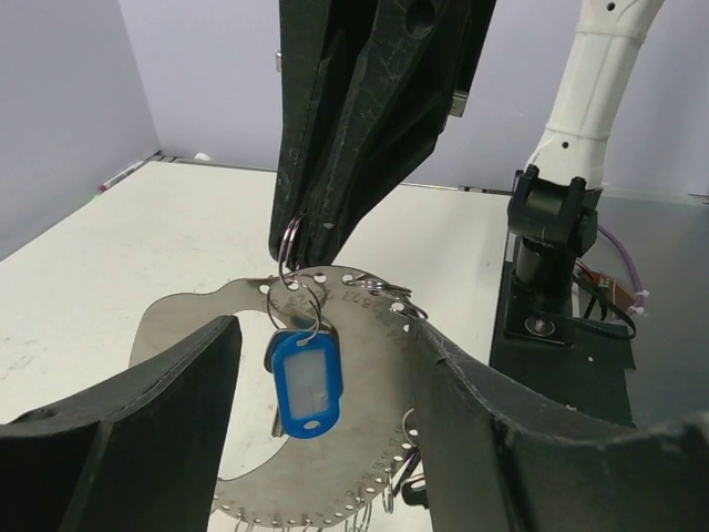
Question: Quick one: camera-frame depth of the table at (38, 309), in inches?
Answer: approx. 23.5 inches

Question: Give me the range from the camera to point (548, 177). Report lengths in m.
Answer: approx. 0.485 meters

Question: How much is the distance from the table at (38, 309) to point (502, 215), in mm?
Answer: approx. 657 millimeters

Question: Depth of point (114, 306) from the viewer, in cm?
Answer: approx. 59.6 centimeters

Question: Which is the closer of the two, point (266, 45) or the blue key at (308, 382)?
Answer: the blue key at (308, 382)

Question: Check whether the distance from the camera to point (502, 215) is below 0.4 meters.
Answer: no

